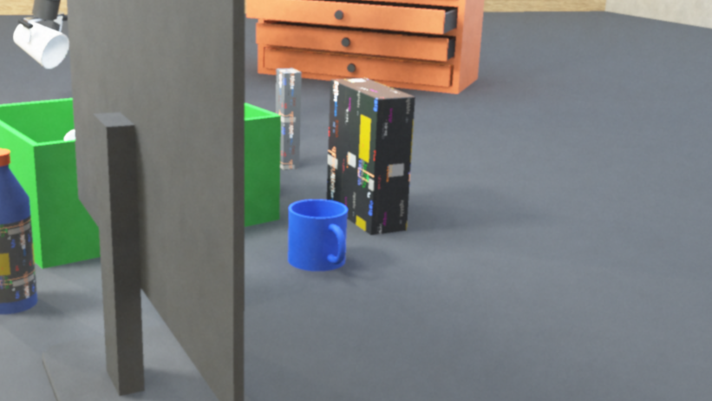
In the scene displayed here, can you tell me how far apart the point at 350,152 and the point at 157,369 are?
56.9 centimetres

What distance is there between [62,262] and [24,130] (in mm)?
284

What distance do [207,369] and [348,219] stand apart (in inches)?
29.78

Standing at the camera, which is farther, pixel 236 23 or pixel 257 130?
pixel 257 130

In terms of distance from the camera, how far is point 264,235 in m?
1.326

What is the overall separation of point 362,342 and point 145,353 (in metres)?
0.244

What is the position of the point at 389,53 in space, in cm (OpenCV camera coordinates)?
(9.5, -41.3, 244.8)

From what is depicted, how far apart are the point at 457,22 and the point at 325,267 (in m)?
1.404

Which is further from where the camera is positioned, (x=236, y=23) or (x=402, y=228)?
(x=402, y=228)

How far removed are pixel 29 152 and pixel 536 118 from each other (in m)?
1.406

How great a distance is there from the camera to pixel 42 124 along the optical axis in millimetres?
1373

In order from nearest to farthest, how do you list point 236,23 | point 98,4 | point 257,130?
point 236,23, point 98,4, point 257,130

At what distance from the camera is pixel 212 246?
622 mm

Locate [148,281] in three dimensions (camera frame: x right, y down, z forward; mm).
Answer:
(-192, 75, 806)

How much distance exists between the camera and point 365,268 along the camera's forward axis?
1217 mm

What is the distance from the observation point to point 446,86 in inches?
97.74

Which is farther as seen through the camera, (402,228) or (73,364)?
(402,228)

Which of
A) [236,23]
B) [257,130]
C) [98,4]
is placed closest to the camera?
[236,23]

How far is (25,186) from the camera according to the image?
46.01 inches

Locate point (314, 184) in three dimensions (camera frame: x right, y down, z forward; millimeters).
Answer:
(-76, -29, 1589)

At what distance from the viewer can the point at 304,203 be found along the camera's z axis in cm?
124.6

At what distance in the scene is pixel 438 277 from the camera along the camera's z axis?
1199 millimetres

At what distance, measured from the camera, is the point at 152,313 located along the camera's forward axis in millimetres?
1054
